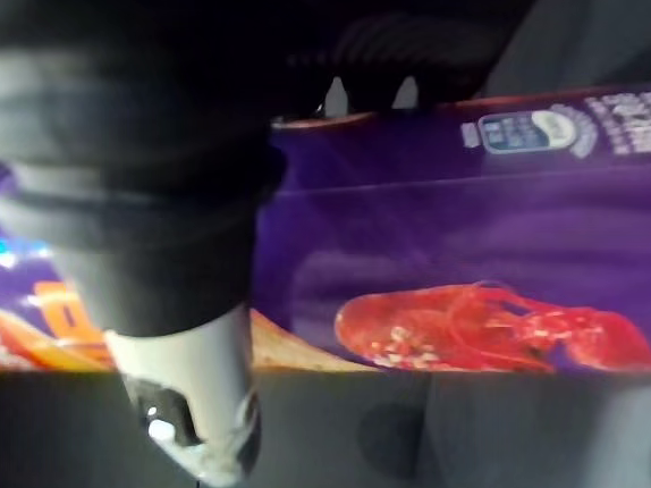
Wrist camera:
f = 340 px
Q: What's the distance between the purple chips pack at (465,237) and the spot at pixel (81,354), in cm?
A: 9.6
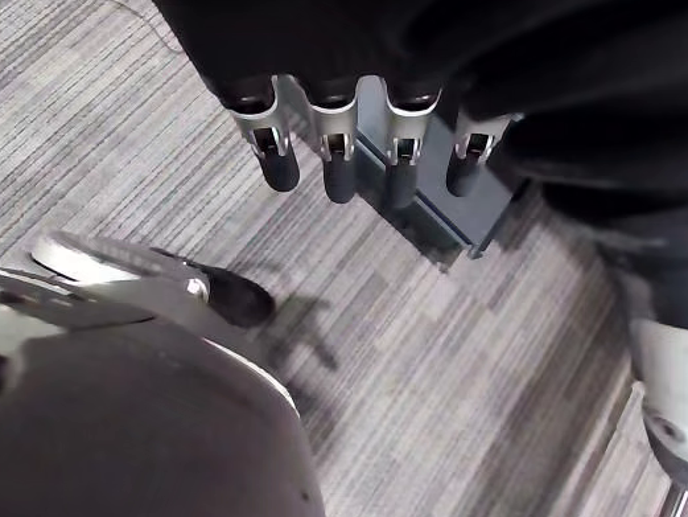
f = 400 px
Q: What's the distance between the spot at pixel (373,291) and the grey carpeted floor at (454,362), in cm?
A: 17.9
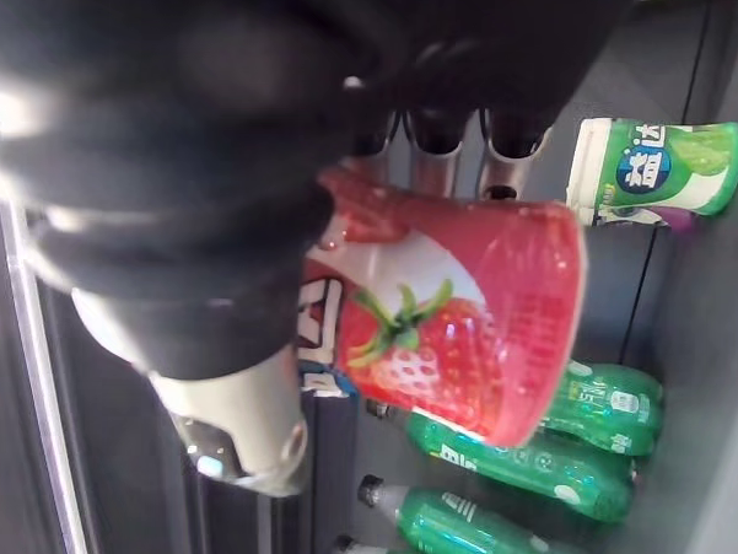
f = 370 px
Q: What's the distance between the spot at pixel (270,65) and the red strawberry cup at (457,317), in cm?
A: 6.2
